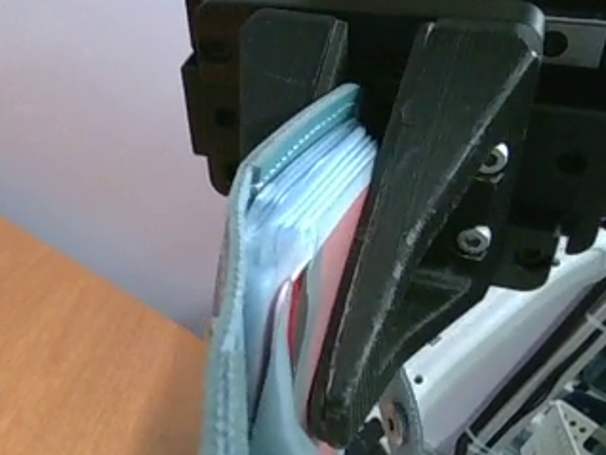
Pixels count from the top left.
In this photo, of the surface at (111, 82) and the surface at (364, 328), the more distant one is the surface at (111, 82).
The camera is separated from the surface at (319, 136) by 0.128 m.
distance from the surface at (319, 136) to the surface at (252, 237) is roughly 0.038 m
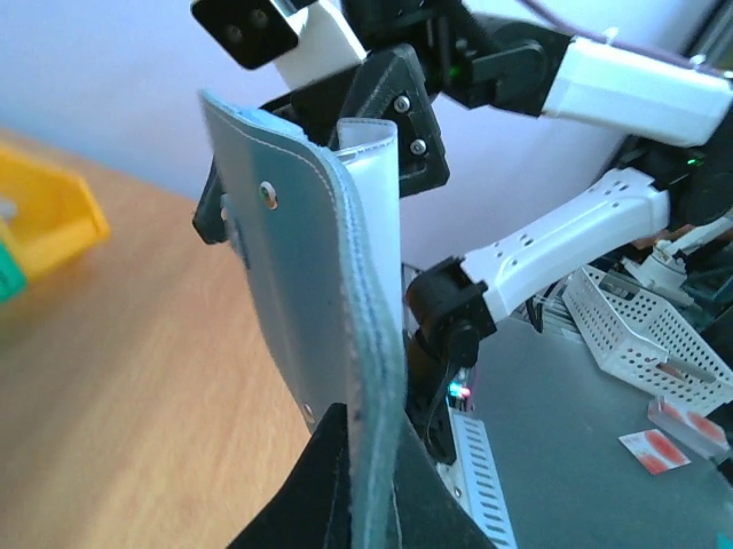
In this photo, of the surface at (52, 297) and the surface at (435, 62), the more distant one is the surface at (52, 297).
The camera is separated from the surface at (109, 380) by 0.371 m.
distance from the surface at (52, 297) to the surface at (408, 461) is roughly 0.463 m
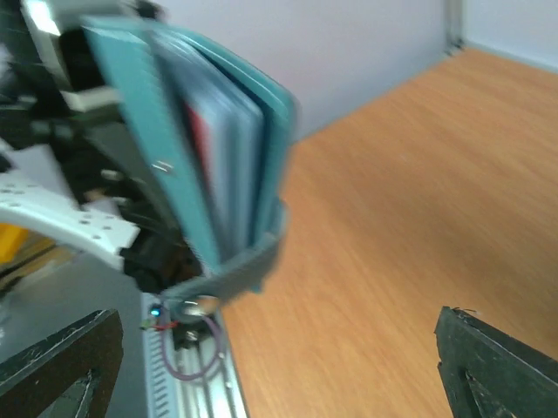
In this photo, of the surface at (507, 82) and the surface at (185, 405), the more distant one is the surface at (507, 82).
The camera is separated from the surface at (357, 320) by 0.442 m.
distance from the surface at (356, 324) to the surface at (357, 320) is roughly 0.006 m
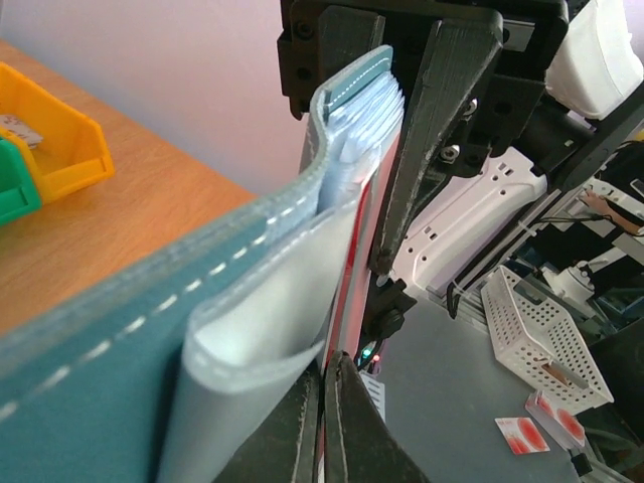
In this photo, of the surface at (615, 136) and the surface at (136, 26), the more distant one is the surface at (136, 26).
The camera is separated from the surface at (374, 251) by 0.109 m.
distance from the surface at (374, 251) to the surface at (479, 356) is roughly 0.724 m
